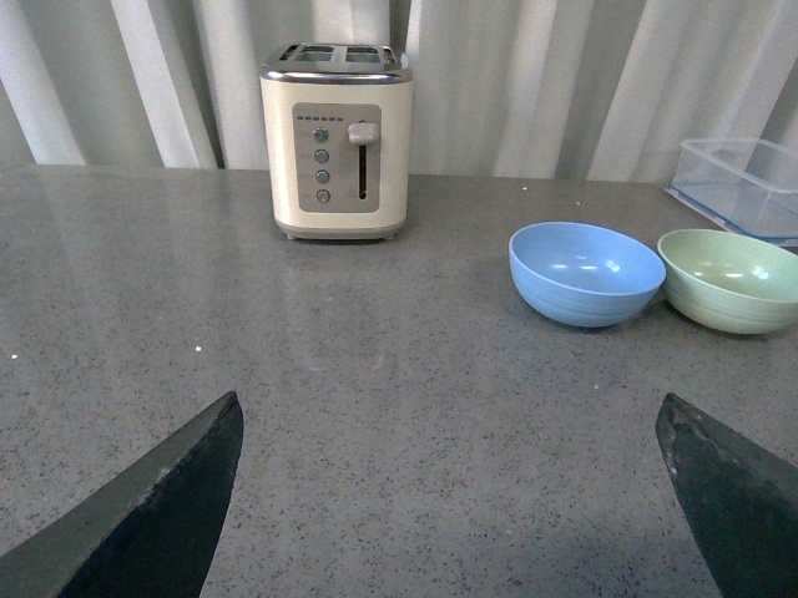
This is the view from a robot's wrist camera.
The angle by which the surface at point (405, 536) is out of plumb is 90 deg.
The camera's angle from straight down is 58 deg.
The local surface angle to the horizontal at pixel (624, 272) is 59 deg.
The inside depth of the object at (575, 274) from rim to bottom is 4.4 centimeters.
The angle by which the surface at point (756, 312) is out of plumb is 11 deg.
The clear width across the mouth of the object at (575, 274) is 12.9 centimeters.
